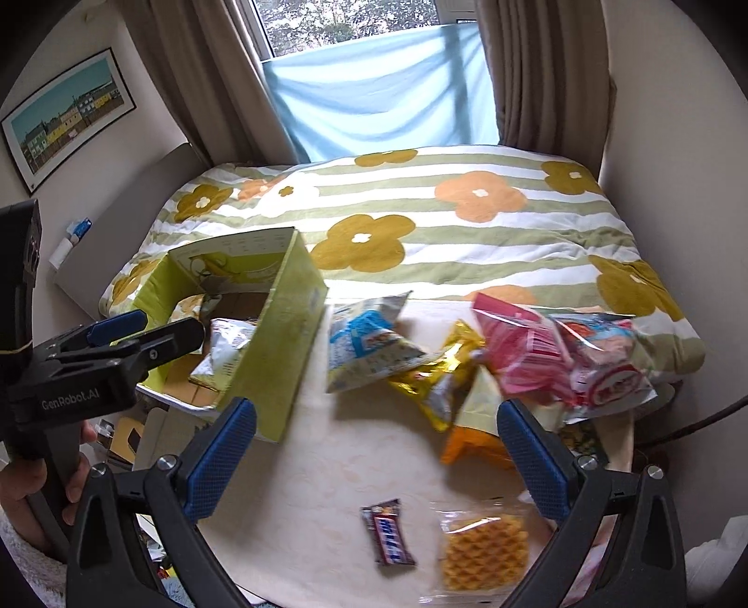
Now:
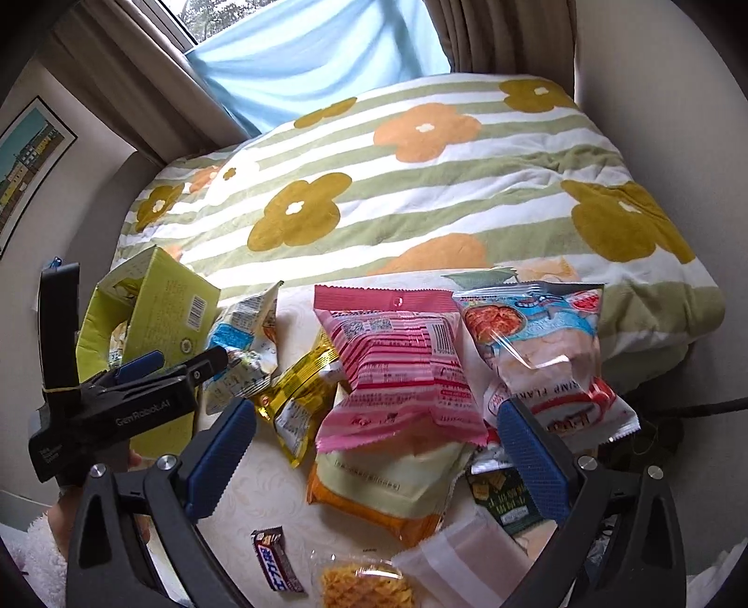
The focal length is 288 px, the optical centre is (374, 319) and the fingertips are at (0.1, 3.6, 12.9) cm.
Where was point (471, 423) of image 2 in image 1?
[568, 391]
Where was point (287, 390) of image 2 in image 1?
[444, 367]
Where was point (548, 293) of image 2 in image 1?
[603, 320]
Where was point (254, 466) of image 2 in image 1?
[371, 443]
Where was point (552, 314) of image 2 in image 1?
[609, 328]
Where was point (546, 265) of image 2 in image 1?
[590, 309]
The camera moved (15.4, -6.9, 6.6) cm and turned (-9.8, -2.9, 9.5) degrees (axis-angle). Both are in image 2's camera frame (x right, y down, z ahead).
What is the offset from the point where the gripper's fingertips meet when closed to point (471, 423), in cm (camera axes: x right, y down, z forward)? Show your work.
In image 1: (568, 391)
Lens distortion: too large to triangulate
Depth ≈ 16.7 cm
Right of the camera ≈ 6.1 cm
Down from the camera ≈ 6.6 cm
Offset = (right, down, depth) - fingertips = (6.1, 6.6, 16.7) - (0.1, 3.6, 12.9) = (6.0, 3.0, 3.8) cm
Between the fingers? no
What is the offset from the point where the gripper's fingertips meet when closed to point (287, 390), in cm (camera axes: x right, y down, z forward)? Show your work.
In image 1: (444, 367)
Lens distortion: small
With the camera's turn undone = (444, 367) rotated by (9.8, 2.9, -9.5) degrees = (462, 304)
Shift in x = 462 - 287 = 175 px
Pixels from centre = 462 - 374 = 88 px
Depth = (focal length * move right - pixels from centre * move ahead) / shift = (288 * 15.4 - 88 * 6.6) / 175 = (4435.2 - 580.8) / 175 = 3854.4 / 175 = 22.0 cm
Right of the camera ≈ -7.1 cm
Down from the camera ≈ 5.7 cm
Offset = (right, down, depth) - fingertips = (-7.1, 5.7, 22.0) - (0.1, 3.6, 12.9) = (-7.2, 2.1, 9.1) cm
Between the fingers? no
